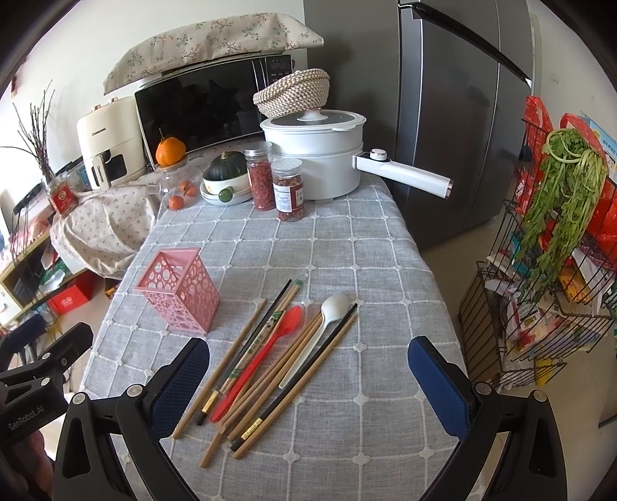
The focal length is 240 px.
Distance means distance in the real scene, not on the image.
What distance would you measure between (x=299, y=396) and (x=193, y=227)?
16.61 inches

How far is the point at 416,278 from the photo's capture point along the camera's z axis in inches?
13.80

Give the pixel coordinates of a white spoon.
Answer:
[335, 309]

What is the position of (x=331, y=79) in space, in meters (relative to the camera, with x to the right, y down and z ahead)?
(0.073, -0.661, 0.618)

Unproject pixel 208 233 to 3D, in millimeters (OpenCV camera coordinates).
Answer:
(-214, -79, 463)

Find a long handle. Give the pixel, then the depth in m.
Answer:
[405,173], 0.402 m

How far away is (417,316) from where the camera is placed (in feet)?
0.99

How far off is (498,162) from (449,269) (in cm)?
51.2

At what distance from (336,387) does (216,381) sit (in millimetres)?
146

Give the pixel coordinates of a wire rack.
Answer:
(481, 323)

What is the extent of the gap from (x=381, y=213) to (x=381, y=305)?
229 millimetres

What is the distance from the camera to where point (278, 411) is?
0.23 m

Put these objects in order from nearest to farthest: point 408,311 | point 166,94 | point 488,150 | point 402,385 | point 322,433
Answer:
point 322,433 < point 402,385 < point 408,311 < point 166,94 < point 488,150

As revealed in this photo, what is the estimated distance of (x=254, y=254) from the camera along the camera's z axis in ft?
1.35

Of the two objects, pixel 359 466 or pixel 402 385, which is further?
pixel 402 385

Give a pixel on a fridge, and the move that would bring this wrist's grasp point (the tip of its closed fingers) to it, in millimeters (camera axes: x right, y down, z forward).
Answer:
(455, 115), offset (387, -453, 314)

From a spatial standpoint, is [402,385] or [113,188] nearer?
[402,385]

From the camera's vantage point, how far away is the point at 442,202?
66.0cm

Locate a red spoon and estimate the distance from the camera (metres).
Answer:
(255, 370), 0.263 metres

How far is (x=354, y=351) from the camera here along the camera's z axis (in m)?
0.28

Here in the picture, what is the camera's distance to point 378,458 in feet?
0.59

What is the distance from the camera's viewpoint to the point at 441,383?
0.07 meters
